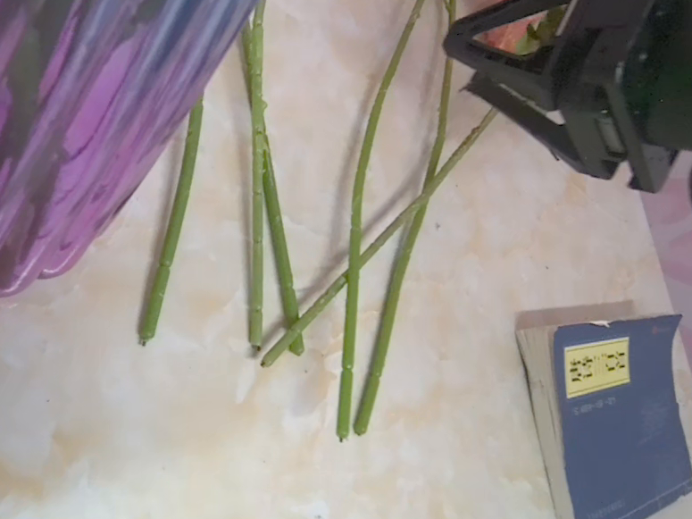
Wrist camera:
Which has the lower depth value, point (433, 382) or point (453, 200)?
Pretty sure it's point (433, 382).

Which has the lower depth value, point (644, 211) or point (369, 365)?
Pretty sure it's point (369, 365).

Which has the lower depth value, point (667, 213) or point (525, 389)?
Pretty sure it's point (525, 389).

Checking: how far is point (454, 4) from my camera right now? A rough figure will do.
The depth is 47cm.

